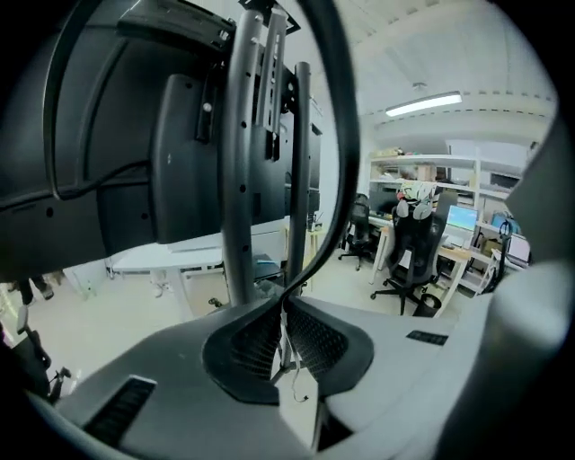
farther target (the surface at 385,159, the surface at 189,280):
The surface at 385,159.
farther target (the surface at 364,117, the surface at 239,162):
The surface at 364,117.
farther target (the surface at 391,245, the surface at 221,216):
The surface at 391,245.
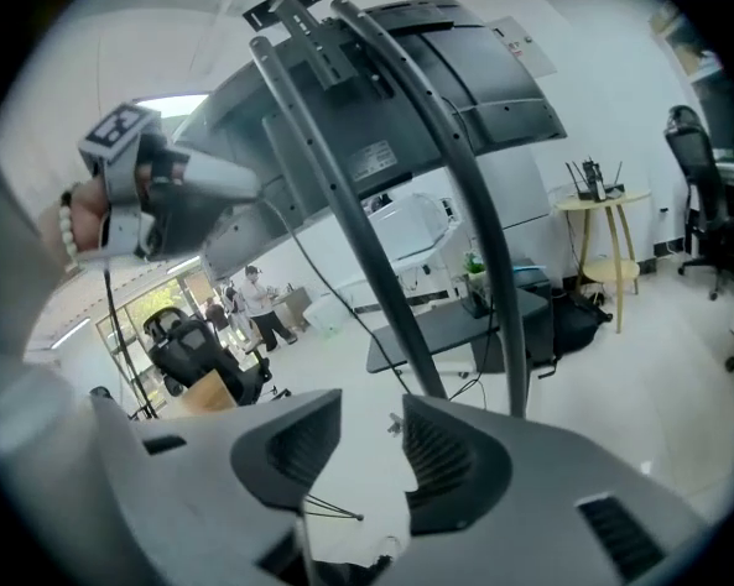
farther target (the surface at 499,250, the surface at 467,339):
The surface at 467,339.
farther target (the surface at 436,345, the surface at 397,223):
The surface at 397,223.
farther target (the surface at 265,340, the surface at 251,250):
The surface at 265,340.
